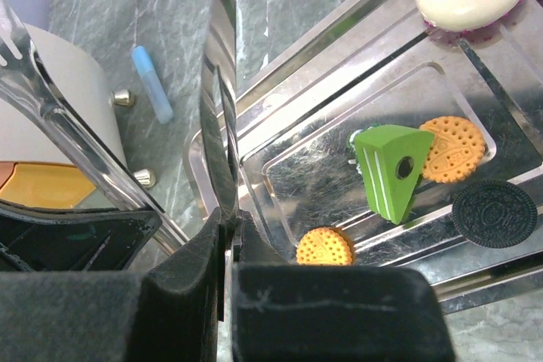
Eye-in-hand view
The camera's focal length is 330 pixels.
**If an object at the centre and the green treat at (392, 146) were listed from left to right, would the green treat be listed before or after the centre object?**
After

**If a spotlight crossed the photo starting at the left edge, would it light the orange cookie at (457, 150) before or after lighting the centre?**
After

